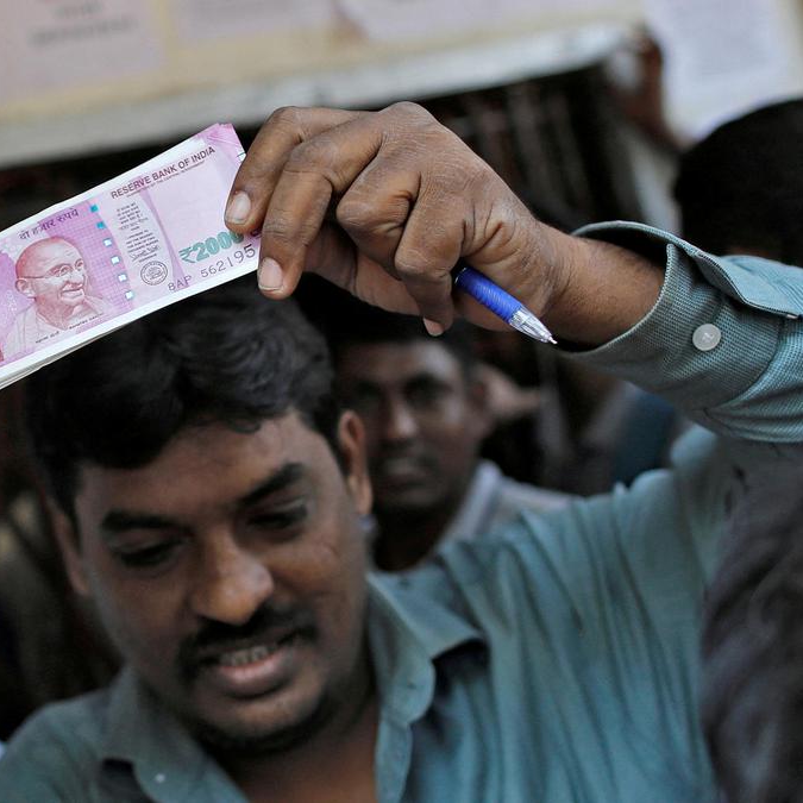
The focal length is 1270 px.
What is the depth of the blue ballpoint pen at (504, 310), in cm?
131.3
